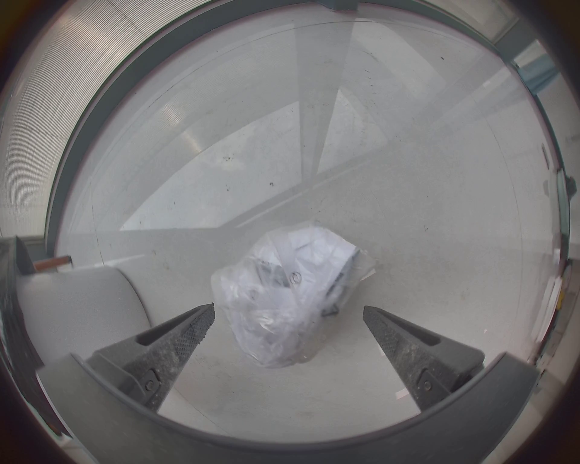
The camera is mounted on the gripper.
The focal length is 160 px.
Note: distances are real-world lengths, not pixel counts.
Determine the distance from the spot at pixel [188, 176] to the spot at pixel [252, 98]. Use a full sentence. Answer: The real-world distance between the spot at pixel [188, 176] and the spot at pixel [252, 98] is approximately 124 mm.
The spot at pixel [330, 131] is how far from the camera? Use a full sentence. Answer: The range from the camera to the spot at pixel [330, 131] is 146 mm.
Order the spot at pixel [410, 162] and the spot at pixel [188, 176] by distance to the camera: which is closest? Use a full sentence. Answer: Between the spot at pixel [410, 162] and the spot at pixel [188, 176], the lens is nearest to the spot at pixel [410, 162].
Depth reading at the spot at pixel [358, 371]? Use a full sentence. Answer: Looking through the camera, the spot at pixel [358, 371] is about 151 mm away.
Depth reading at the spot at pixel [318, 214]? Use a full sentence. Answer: The depth of the spot at pixel [318, 214] is 149 mm.
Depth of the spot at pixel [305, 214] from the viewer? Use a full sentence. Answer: The depth of the spot at pixel [305, 214] is 150 mm.
